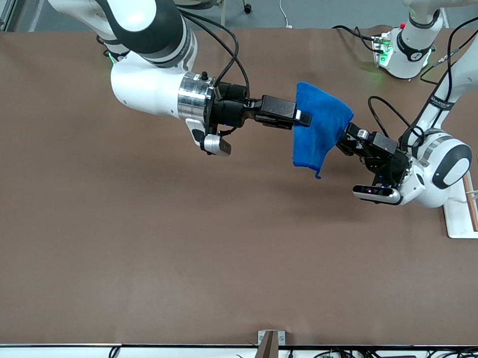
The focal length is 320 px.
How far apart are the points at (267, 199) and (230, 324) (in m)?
0.41
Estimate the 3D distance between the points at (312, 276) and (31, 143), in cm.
113.3
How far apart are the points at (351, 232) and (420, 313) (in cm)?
31.0
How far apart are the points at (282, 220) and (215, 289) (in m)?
0.31
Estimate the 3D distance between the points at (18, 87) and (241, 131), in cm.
92.5
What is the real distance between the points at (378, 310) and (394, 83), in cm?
84.5
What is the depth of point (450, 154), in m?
0.71
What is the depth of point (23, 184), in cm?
115.9
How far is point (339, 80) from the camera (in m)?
1.30
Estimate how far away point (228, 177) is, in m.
1.15
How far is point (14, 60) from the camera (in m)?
1.34
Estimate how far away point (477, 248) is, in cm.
104.7
